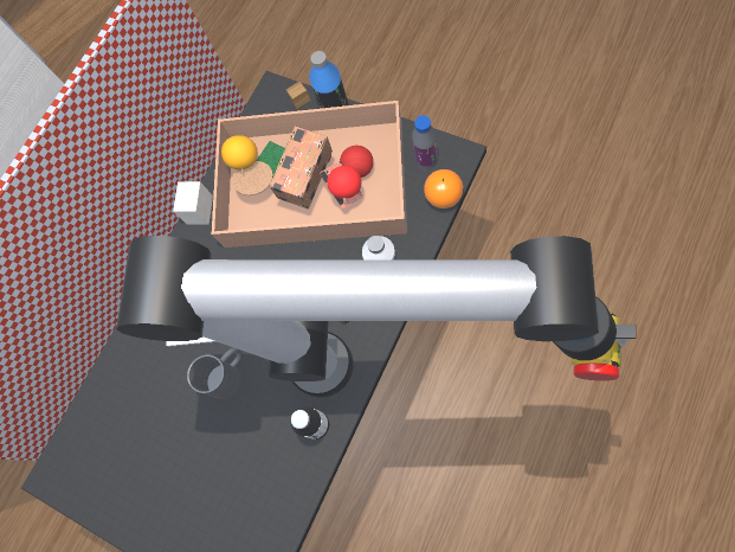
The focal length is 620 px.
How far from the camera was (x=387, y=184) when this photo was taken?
1.270 metres

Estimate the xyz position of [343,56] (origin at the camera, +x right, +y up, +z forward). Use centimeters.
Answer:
(-8.7, 80.2, 224.8)

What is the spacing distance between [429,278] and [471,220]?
1.341m

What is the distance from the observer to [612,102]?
80.31 inches

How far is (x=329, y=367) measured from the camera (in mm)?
1092

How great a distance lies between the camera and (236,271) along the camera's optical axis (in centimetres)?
68.3

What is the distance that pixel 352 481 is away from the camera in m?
1.786

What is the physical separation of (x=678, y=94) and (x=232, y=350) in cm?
171.1

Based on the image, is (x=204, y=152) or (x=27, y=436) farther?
(x=204, y=152)

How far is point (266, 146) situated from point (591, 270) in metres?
0.806

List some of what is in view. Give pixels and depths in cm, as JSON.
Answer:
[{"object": "box", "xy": [301, 167], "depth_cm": 117.8}, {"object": "mug", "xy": [212, 373], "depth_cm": 119.6}, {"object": "coaster", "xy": [252, 179], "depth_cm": 125.9}, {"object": "bottle", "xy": [424, 143], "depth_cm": 117.3}]

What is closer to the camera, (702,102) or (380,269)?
(380,269)

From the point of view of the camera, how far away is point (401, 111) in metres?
2.141

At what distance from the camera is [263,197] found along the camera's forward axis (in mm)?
1301

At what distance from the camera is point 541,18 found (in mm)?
2179

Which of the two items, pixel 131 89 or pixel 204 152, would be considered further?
pixel 204 152

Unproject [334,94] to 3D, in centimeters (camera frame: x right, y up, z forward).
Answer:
(-6.7, 36.8, 124.8)

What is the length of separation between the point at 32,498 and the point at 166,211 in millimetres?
1068
